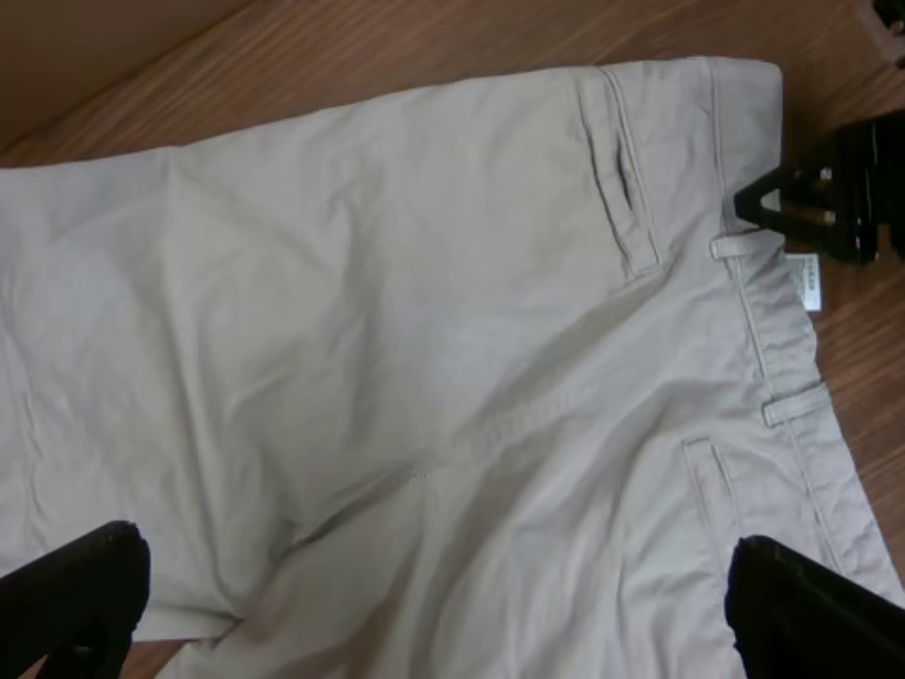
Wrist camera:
### How far is the small white label at column 802, row 263 beyond where the jaws currently end, along the gripper axis?
Around 30.2 centimetres

### Is the small white label at column 802, row 263 to the gripper's left or to its right?
Right

